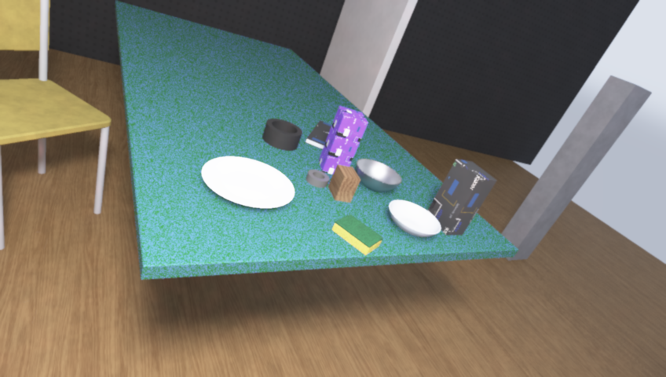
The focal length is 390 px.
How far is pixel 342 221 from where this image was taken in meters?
0.832

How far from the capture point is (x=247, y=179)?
0.883 m

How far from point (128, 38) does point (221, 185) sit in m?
1.008

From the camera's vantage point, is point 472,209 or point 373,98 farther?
point 373,98

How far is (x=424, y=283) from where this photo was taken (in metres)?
2.169

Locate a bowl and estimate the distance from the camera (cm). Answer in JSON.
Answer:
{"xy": [378, 173], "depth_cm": 114.0}

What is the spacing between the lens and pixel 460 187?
97.5cm

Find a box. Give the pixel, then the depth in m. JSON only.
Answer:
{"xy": [460, 196], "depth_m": 0.973}

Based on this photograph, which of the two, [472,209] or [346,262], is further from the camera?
[472,209]

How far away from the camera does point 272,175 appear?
0.924 meters

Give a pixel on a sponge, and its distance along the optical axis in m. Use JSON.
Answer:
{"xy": [357, 234], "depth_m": 0.809}

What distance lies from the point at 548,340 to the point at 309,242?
77.42 inches

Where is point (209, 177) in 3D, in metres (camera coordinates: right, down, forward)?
(-0.258, -0.022, 0.814)

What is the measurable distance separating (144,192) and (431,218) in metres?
0.664

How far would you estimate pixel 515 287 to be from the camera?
2493 millimetres

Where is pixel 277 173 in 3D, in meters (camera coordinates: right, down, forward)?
(-0.133, -0.037, 0.935)

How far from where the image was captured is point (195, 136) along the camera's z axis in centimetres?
98.1

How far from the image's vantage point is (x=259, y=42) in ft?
7.433

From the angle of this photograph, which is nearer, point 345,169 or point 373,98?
point 345,169

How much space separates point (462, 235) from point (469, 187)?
0.498 ft
